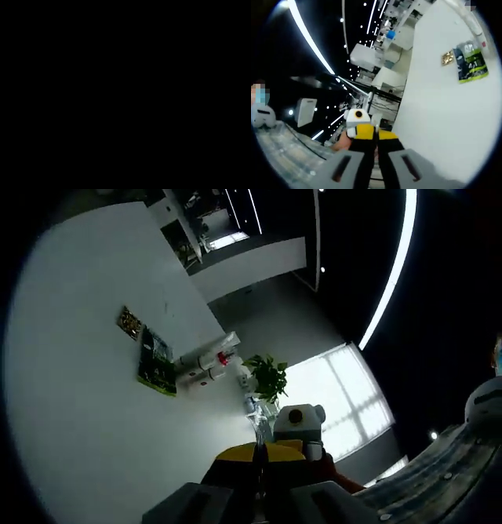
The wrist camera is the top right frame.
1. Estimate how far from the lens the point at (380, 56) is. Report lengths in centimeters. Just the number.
361.4
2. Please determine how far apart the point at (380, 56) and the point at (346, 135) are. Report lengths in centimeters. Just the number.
390.3
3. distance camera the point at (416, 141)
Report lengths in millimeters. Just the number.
230
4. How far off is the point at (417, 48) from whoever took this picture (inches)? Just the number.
18.8
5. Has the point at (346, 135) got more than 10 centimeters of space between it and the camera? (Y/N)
Y
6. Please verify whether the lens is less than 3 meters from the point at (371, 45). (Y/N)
N
